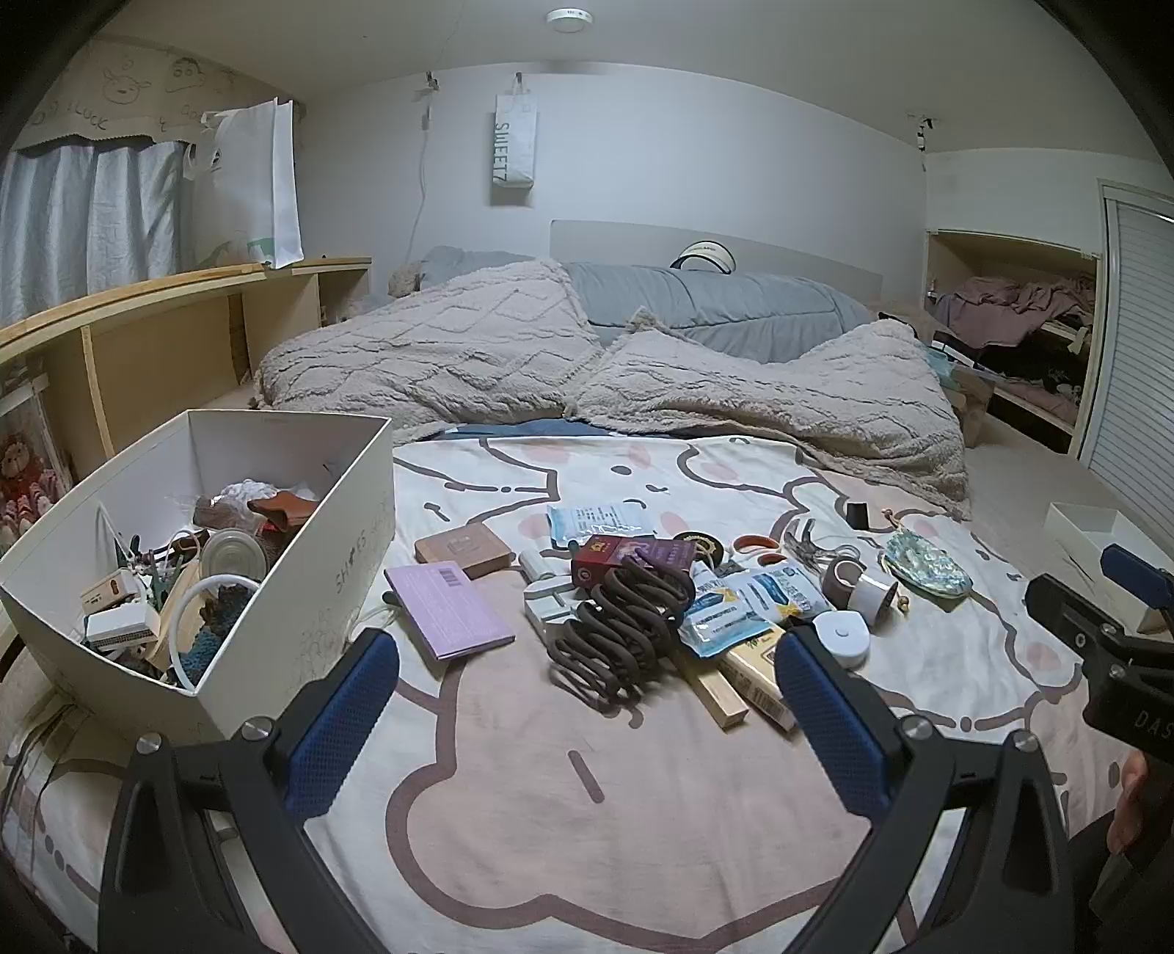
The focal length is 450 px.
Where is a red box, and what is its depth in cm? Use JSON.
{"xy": [596, 555], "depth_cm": 34.2}
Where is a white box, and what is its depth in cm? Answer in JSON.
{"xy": [291, 630], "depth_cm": 20.1}
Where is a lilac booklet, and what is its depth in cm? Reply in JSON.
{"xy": [442, 601], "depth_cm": 31.5}
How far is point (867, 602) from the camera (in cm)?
30.5
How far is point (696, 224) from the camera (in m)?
1.142
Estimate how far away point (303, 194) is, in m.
0.989
